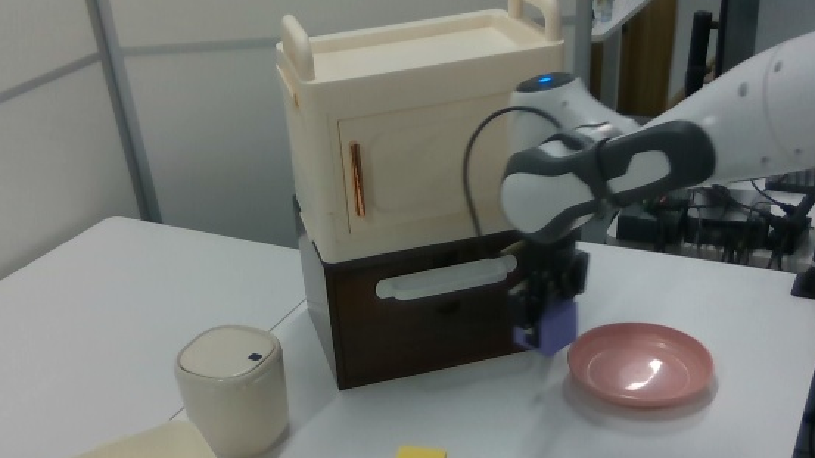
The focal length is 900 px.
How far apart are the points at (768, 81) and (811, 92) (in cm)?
4.2
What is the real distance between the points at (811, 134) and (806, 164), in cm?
4.1
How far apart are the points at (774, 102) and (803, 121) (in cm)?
2.9
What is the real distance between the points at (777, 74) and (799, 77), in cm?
2.2
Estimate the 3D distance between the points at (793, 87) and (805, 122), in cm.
3.0
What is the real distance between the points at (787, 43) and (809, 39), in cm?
2.5
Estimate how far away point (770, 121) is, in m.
0.736
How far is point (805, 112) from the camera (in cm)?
70.9
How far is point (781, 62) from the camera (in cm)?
72.8
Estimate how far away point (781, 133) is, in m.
0.733
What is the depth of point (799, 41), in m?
0.728
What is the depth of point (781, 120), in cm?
72.7
